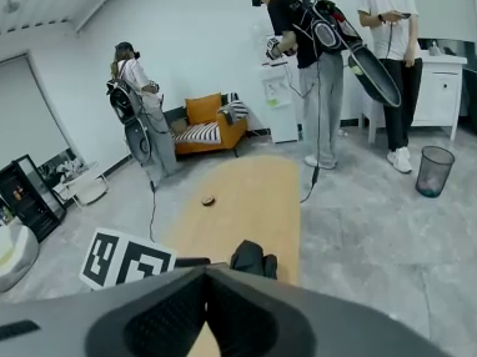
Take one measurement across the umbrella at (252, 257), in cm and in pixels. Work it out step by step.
Physical span ≈ 10.7 cm
Endpoints: (234, 253), (277, 263)
Span in the image = √((277 - 234)² + (263 - 253)²) = 44 px
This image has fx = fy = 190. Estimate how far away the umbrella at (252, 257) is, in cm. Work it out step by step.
Depth = focal length · physical span / span in the image = 190 · 10.7 / 44 = 46.2 cm
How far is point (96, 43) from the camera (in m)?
2.382
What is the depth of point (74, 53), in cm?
235.2
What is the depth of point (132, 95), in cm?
162.7
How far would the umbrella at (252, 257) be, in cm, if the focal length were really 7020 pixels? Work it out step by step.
Depth = focal length · physical span / span in the image = 7020 · 10.7 / 44 = 1707.1 cm
